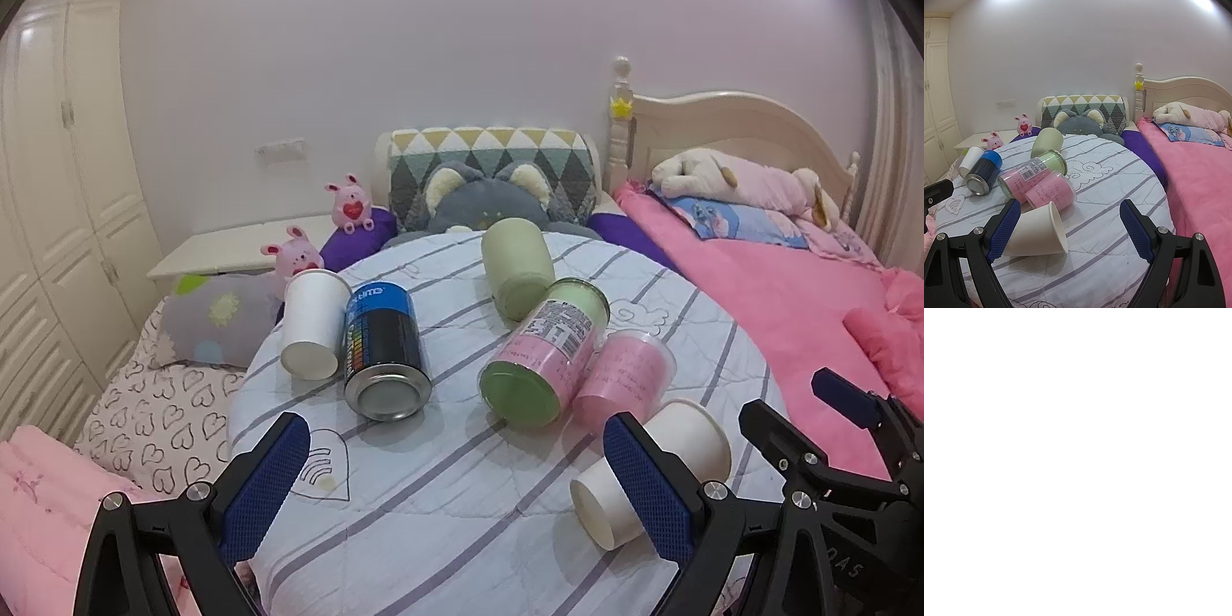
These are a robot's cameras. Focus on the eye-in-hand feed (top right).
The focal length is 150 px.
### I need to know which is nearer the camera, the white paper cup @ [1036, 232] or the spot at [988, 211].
Looks like the white paper cup @ [1036, 232].

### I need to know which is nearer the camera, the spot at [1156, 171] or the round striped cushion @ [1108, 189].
Looks like the round striped cushion @ [1108, 189].

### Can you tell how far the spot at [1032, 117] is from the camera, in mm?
I'd estimate 1356 mm.

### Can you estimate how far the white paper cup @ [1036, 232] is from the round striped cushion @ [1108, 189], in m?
Straight line: 0.18 m.

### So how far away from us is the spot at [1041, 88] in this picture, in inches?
It's 48 in away.

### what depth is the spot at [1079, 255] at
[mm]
161 mm.

